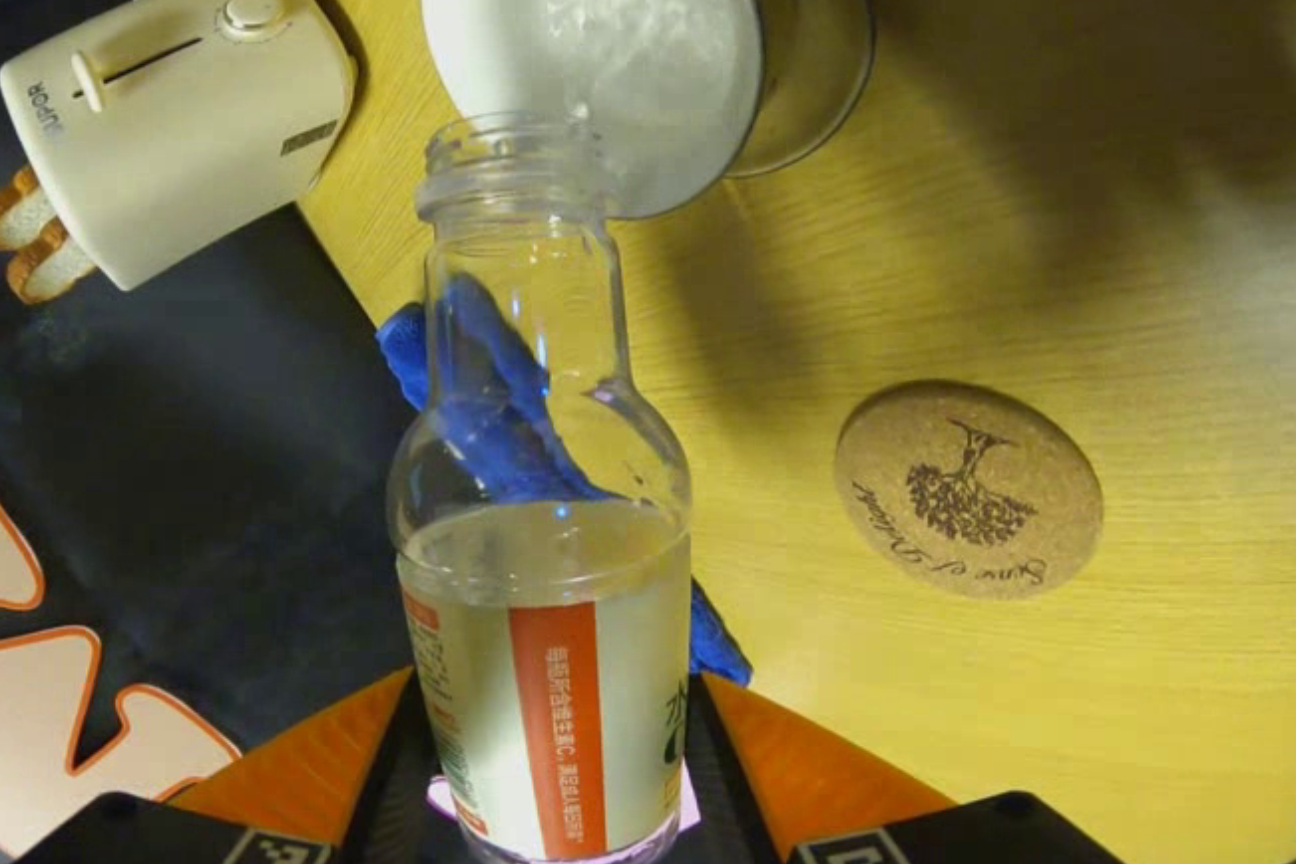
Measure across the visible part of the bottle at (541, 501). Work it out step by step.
Real size ~ 5.1 cm
Edges: (391, 501), (689, 501)
Apparent size = 689 - 391 = 298 px
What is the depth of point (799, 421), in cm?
22.0
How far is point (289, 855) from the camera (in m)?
0.061
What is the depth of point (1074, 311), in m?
0.116
